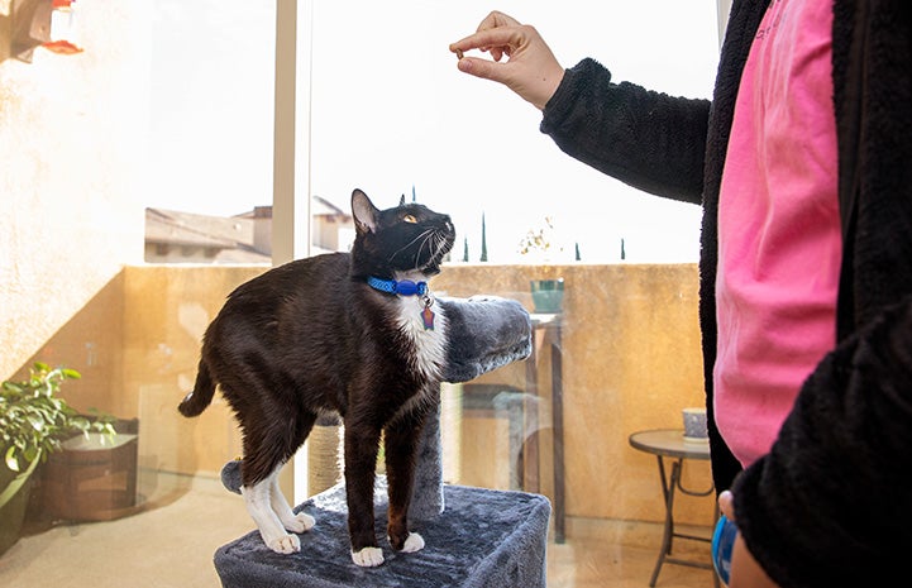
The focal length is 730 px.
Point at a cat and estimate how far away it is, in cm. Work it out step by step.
Position in the image: (335, 367)
Edges: (280, 551), (404, 197)
Size in the image = √((404 − 280)² + (551 − 197)²) = 375 px
Actual size ≈ 43.0 cm
Distance = focal length × actual size ÷ size in the image = 730 × 43.0 ÷ 375 = 83.7 cm
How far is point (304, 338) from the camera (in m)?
0.842
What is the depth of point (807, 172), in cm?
46.5
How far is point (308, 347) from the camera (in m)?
0.839
